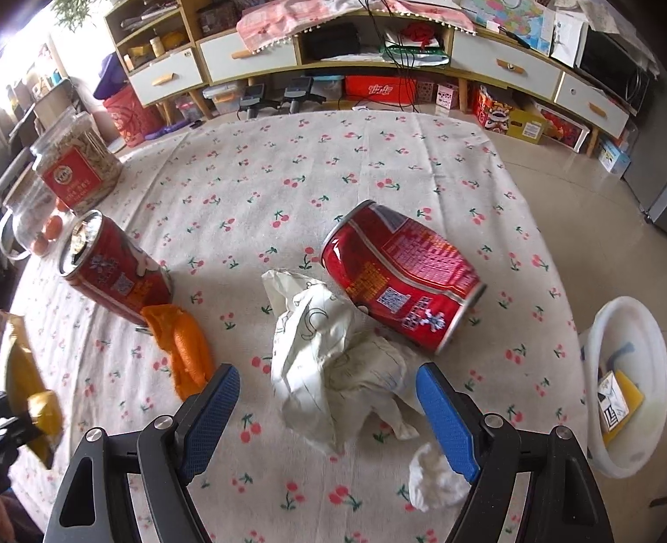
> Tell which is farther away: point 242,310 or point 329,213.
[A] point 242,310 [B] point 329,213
[B] point 329,213
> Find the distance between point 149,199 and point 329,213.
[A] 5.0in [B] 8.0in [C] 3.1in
[B] 8.0in
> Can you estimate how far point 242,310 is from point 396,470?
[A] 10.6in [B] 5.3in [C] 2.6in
[B] 5.3in
